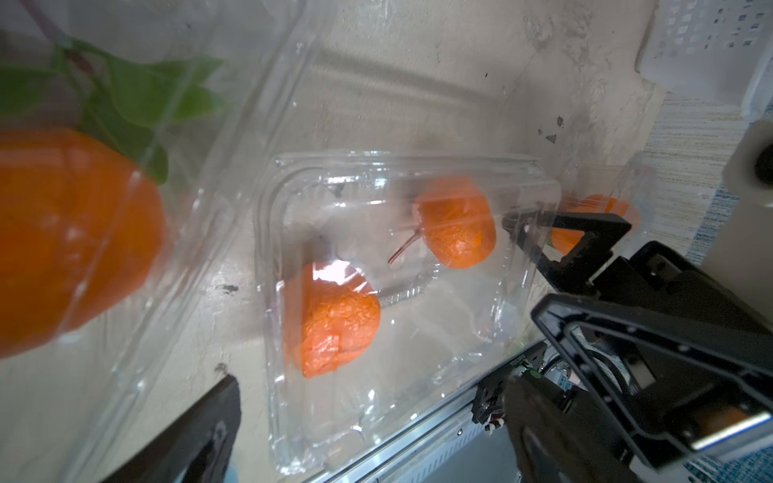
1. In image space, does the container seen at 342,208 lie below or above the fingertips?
above
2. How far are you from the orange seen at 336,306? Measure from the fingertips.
49 mm
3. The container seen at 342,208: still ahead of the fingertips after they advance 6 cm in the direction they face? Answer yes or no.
yes
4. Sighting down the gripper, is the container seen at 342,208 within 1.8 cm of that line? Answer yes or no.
no
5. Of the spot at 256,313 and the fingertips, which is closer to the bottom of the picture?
the fingertips
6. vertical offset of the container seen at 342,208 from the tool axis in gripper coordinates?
up 31 mm
